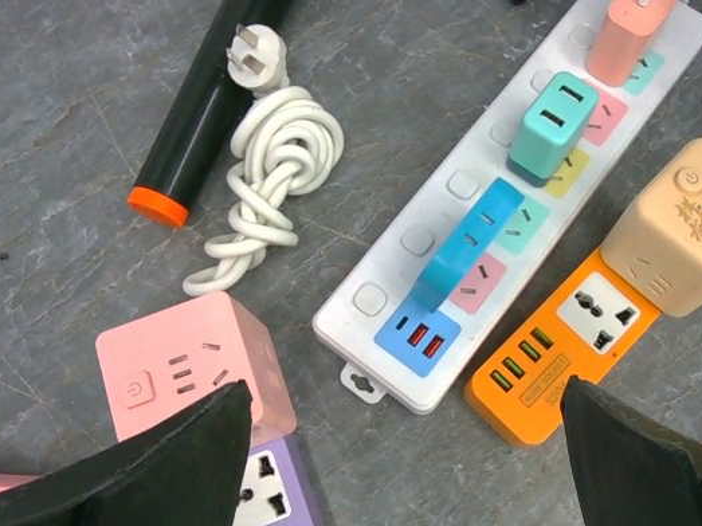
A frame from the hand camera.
Should the orange socket block seen at 575,338 go down or up in the frame in order to reach the white plug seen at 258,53? Format: JSON
Answer: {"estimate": "up"}
The white plug doesn't move. Which way, right or left, does the orange socket block seen at 575,338 need to travel in the image to reach it? Format: JSON
Answer: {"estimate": "left"}
Is the gap between the gripper fingertips and the coloured power strip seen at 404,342 larger than 0.12 m, measured in a straight line? Format: JSON
Answer: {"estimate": true}
Would the gripper's fingertips pass the white plug on a forward move of 0.6 m? Format: JSON
Answer: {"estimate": true}
